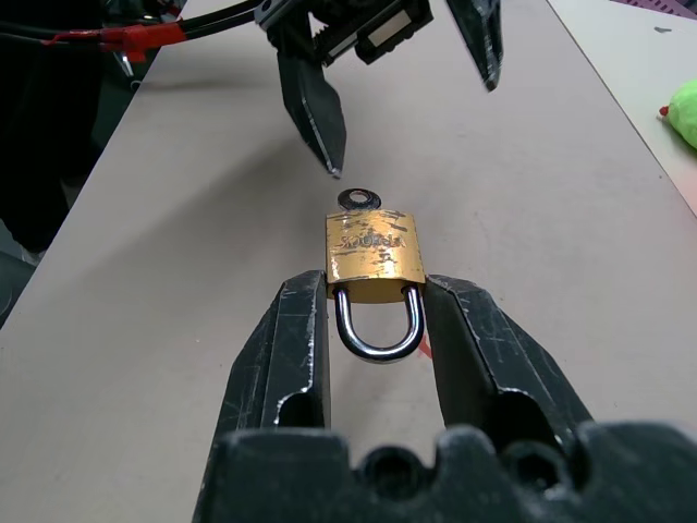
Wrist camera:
Operator: Which is at a greater distance from the camera, pixel column 80, row 294 or pixel column 489, row 87?
A. pixel column 489, row 87 B. pixel column 80, row 294
Robot: B
Operator: Give me the range from the camera to pixel column 195, row 281.
A. 0.200 m B. 0.061 m C. 0.034 m D. 0.111 m
Robot: A
Operator: From where this photo was taken, how far away is pixel column 442, row 304?
A. 0.086 m B. 0.175 m
Robot: A
Operator: Is the distance from the camera to pixel column 337, row 132 greater than the distance to pixel column 542, row 166?
A. No B. Yes
Robot: A
